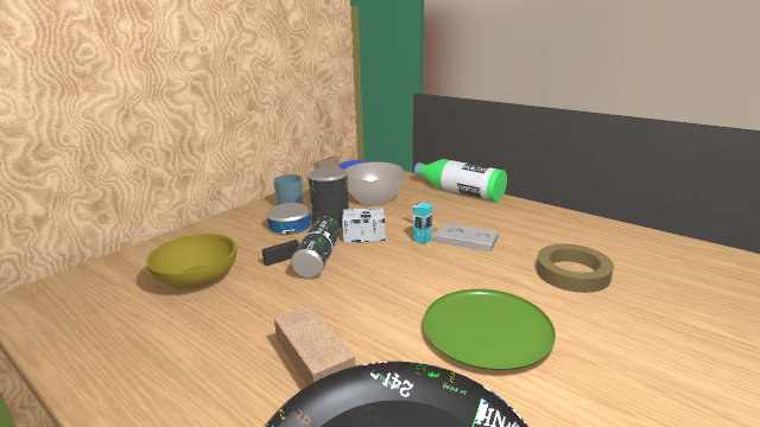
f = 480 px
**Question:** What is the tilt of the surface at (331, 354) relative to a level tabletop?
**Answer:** 0 deg

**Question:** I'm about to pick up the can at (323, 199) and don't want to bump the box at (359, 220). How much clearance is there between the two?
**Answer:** 1.0 centimetres

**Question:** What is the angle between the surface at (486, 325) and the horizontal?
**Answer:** 0 deg

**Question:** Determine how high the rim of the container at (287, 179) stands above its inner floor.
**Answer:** 6.2 centimetres

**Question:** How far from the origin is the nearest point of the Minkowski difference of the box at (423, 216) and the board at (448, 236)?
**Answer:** 0.7 centimetres

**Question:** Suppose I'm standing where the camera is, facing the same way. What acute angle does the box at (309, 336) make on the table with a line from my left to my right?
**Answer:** 58 deg

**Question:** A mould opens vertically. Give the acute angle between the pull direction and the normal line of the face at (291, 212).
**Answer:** 2 deg

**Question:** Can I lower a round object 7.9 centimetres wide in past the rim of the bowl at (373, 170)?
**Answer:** yes

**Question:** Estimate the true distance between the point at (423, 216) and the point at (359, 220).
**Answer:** 11.6 centimetres

